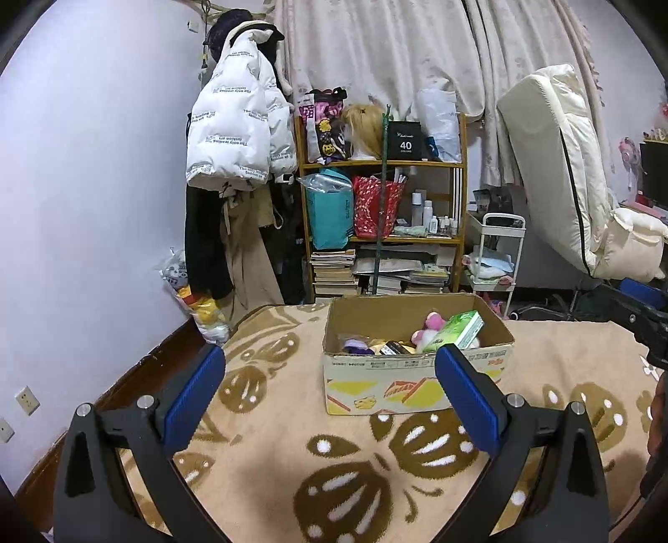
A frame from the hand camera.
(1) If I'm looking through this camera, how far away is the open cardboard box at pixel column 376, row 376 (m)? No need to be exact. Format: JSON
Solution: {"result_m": 0.27}
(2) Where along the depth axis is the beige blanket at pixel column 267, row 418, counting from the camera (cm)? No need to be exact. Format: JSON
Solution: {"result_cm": 31}
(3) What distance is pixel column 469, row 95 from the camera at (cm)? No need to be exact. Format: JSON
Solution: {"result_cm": 85}
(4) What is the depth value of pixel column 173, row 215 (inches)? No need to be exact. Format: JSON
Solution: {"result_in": 40}
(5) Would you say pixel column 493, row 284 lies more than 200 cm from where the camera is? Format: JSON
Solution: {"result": false}
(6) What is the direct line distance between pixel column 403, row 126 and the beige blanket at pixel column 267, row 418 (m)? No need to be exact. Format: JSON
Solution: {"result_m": 1.04}
